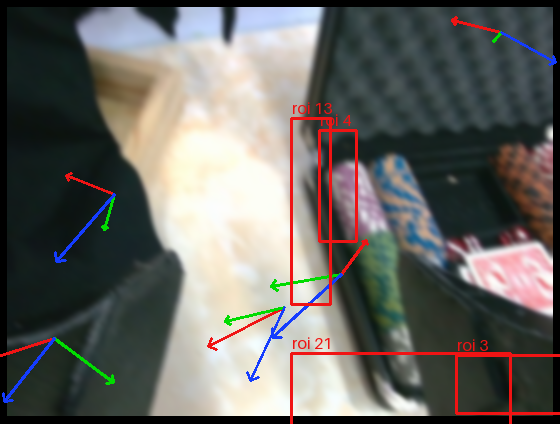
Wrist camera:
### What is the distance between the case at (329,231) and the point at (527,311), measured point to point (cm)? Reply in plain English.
The real-world distance between the case at (329,231) and the point at (527,311) is approximately 21.8 cm.

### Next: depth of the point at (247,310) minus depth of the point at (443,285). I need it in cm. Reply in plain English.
The point at (247,310) is more remote from the camera than the point at (443,285) by 18.5 cm.

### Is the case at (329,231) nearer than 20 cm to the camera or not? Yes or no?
No.

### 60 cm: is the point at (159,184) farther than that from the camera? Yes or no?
No.

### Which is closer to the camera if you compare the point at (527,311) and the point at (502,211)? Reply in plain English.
Comparing the point at (527,311) and the point at (502,211), the smaller distance from the camera belongs to the point at (527,311).

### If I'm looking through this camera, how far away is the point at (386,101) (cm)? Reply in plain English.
The point at (386,101) lies at roughly 32.3 cm from the camera.

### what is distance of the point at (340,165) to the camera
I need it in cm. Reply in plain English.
In camera coordinates, the point at (340,165) has a depth of 31.8 cm.

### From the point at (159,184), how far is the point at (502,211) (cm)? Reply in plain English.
Measured in 3D, the distance from the point at (159,184) to the point at (502,211) is 33.4 cm.

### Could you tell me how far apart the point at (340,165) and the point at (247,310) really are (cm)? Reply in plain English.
As the crow flies, the point at (340,165) to the point at (247,310) is 14.4 cm.

